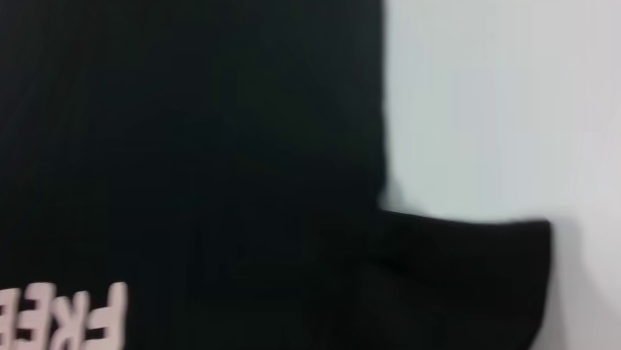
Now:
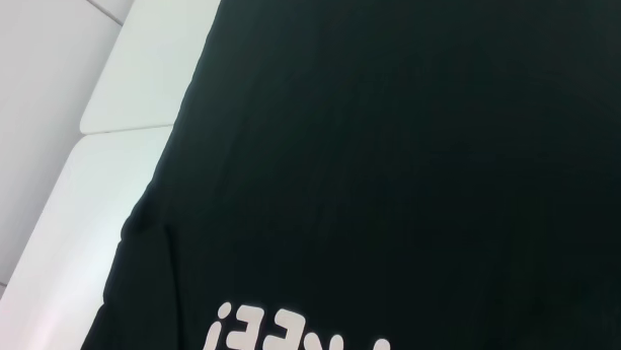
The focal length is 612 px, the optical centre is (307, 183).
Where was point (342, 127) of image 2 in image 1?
[72, 96]
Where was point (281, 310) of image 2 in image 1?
[31, 285]
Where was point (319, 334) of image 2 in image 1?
[66, 295]
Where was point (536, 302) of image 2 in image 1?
[231, 210]
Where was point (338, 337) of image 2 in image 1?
[81, 292]
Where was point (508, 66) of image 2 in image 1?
[198, 10]
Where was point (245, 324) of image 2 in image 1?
[1, 307]
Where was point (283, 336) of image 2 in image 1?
[34, 307]
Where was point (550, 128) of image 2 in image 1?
[232, 58]
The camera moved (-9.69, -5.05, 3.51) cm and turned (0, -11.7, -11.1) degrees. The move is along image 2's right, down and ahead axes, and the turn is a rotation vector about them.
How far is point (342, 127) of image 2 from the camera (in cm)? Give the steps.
Match in image 1: (72, 96)
Lens distortion: small
Without the rotation = (72, 96) rotated by (0, 11.7, 11.1) degrees = (226, 71)
Parallax in x = 226 - 342 = -116 px
Pixels from centre = 226 - 307 = -81 px
Depth = (focal length * move right - pixels from centre * move ahead) / parallax = (612 * (-9.69) - (-81) * 3.51) / (-116) = (-5930.28 - (-284.31)) / (-116) = -5645.97 / (-116) = 48.7 cm
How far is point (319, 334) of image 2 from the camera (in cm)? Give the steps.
Match in image 1: (66, 295)
Lens distortion: small
Without the rotation = (66, 295) rotated by (0, 11.7, 11.1) degrees = (185, 254)
Parallax in x = 185 - 319 = -134 px
Pixels from centre = 185 - 307 = -122 px
Depth = (focal length * move right - pixels from centre * move ahead) / parallax = (612 * (-9.69) - (-122) * 3.51) / (-134) = (-5930.28 - (-428.22)) / (-134) = -5502.06 / (-134) = 41.1 cm
